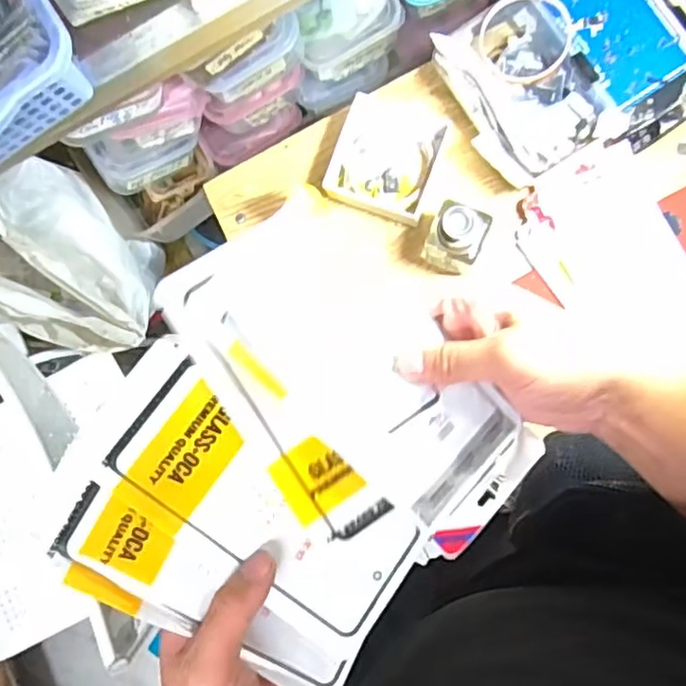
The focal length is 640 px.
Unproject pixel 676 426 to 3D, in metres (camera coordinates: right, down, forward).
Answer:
(0.174, 0.044, 0.332)

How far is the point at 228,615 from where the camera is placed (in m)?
0.320

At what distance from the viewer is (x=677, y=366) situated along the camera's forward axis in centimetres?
60.9

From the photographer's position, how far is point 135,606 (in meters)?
0.333

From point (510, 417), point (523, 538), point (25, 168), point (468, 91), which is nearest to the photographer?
point (510, 417)

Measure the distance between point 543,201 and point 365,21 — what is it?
300mm

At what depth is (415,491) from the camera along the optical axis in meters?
0.354

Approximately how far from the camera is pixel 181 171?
0.821 m

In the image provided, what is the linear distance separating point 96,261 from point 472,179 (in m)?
0.488

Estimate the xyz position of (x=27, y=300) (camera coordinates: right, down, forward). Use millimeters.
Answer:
(-362, -48, 731)

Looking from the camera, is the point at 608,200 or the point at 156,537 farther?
the point at 608,200

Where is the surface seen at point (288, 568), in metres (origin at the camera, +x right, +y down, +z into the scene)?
(-0.030, 0.123, 0.348)

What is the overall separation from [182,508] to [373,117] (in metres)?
0.450

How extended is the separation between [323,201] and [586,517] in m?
0.380

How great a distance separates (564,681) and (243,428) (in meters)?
0.199

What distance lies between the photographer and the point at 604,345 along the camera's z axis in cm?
63.5

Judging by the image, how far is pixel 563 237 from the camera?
24.66 inches

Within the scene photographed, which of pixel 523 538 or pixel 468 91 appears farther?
pixel 468 91

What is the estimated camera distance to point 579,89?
59.3cm

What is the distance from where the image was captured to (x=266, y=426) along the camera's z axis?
13.80 inches

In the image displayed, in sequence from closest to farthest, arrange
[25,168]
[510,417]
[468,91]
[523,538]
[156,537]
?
1. [156,537]
2. [510,417]
3. [523,538]
4. [468,91]
5. [25,168]

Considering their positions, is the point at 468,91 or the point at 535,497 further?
the point at 468,91

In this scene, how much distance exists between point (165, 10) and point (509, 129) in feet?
1.041
